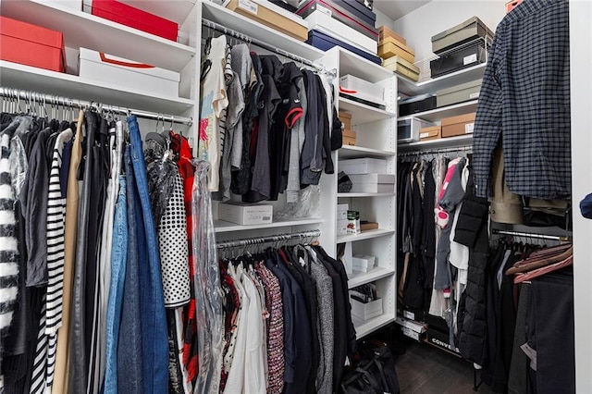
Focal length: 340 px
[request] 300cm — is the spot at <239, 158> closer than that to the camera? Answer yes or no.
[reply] yes
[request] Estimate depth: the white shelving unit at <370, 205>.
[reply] I'd estimate 224.2cm.
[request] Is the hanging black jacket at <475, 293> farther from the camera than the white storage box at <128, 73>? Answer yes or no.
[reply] yes
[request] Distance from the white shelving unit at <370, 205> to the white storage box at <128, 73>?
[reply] Looks like 159.6cm.
